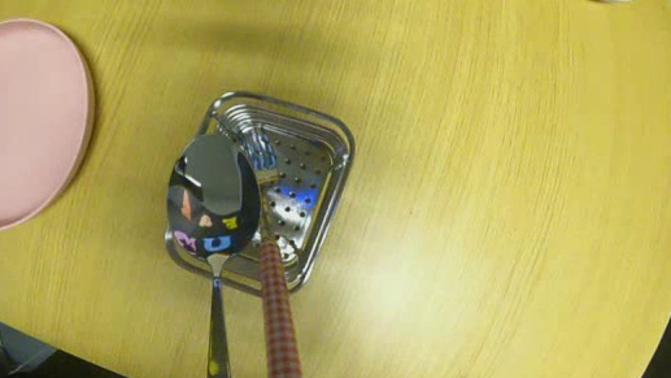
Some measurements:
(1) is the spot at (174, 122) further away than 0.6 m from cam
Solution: No
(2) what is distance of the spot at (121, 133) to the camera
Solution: 0.286 m
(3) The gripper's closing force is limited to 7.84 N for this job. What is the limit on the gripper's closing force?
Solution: The closing force is limited to 7.84 N.
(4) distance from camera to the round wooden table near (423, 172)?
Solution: 0.301 m
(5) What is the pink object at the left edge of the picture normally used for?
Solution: Serving food
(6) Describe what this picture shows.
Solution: A wooden table seen from above holds a pink plate and a perforated metal basket, with a large shiny spoon and a red-checked handle over the basket.
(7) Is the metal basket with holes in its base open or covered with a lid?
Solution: The metal basket is open, with no lid on it.
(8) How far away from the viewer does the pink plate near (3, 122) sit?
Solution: 0.272 m
